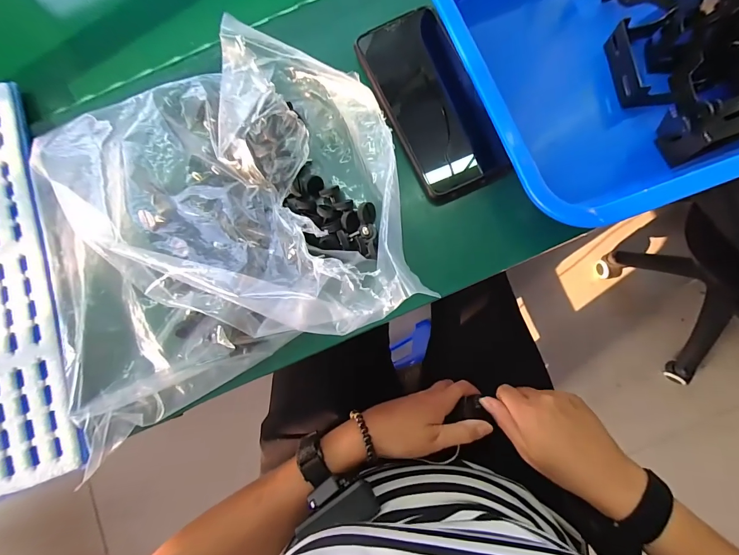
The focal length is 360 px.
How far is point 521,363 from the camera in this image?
0.479m

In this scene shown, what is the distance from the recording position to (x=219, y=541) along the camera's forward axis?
0.334m

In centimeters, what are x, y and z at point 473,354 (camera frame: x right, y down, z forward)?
(14.1, 10.3, 48.9)

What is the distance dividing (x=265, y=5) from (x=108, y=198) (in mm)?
1120

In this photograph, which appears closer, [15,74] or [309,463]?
[309,463]

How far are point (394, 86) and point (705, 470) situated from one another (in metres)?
1.387

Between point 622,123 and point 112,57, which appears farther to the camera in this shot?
point 112,57

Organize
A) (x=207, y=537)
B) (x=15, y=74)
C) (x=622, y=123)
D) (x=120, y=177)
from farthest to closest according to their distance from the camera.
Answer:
(x=15, y=74) → (x=207, y=537) → (x=622, y=123) → (x=120, y=177)

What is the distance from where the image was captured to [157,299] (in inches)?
10.61

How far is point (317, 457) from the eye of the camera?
0.343 metres

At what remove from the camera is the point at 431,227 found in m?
0.284

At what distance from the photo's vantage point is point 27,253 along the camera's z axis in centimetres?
30.4

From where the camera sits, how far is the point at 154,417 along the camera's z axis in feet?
0.954

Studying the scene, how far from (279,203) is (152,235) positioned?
0.265 feet

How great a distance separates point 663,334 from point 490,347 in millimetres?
798

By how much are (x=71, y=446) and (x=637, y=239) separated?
1222 mm

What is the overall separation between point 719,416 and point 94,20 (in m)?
1.897

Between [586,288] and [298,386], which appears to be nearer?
[298,386]

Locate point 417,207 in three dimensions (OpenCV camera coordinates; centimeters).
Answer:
(3.9, -5.6, 28.7)

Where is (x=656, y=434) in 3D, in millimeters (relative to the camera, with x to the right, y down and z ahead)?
(806, 439, 1008)

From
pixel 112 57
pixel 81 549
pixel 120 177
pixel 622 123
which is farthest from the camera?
pixel 81 549

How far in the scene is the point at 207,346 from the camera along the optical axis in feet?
0.880

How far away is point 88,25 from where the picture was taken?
0.814m
